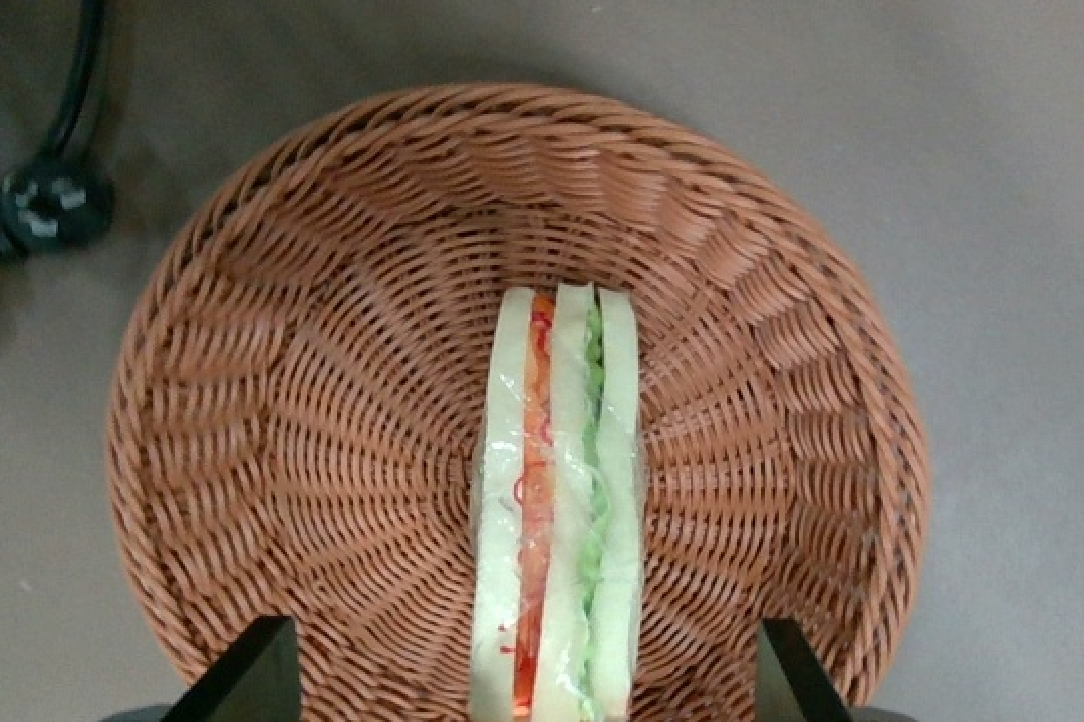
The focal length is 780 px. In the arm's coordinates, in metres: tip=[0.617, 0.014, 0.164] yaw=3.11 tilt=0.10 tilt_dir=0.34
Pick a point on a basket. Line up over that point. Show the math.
Basket: pixel (298, 390)
Going straight down, the gripper lands at: (573, 499)
Error right in the image ≈ -0.119 m
Error up in the image ≈ 0.018 m
Image right, in the arm's axes = (cos(yaw), sin(yaw)) = (cos(3.11), sin(3.11)) = (-1.000, 0.032)
Image up, in the arm's axes = (-sin(yaw), cos(yaw)) = (-0.032, -1.000)
Move = error right × image right + error up × image up = -0.119 × (-1.000, 0.032) + 0.018 × (-0.032, -1.000) = (0.118, -0.022) m
Goal = tip + move = (0.617, 0.014) + (0.118, -0.022) = (0.735, -0.008) m
Distance to move = √(0.118² + (-0.022)²) = 0.120 m
Already lined up (within 0.02 m)? 0.120 ≥ 0.02, so no
